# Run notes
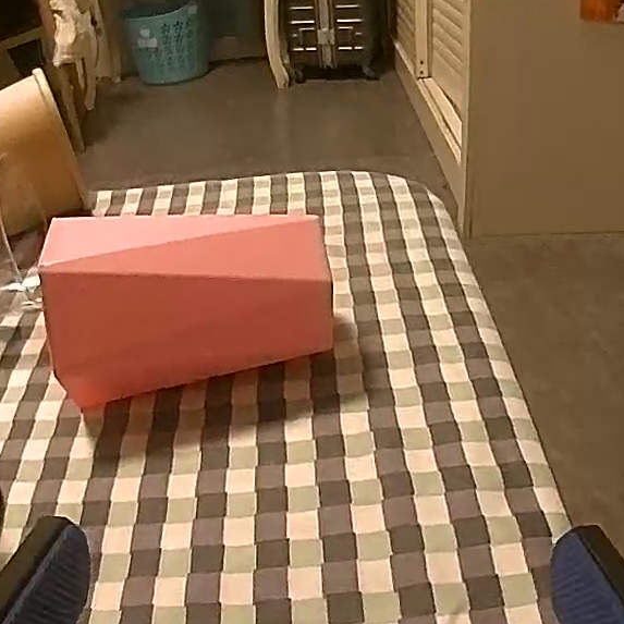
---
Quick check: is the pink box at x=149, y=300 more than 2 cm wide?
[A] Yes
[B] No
A
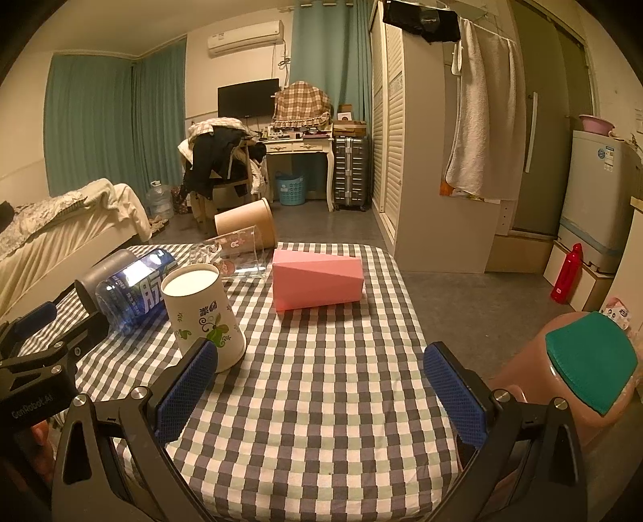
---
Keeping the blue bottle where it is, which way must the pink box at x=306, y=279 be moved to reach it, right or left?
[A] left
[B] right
A
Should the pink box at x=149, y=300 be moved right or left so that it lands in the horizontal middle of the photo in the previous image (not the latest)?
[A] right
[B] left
A
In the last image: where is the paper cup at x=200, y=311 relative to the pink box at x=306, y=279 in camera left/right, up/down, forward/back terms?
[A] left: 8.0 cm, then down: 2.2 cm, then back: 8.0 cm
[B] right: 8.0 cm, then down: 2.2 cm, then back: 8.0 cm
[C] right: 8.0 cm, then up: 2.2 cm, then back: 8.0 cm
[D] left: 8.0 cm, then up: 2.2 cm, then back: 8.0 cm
A
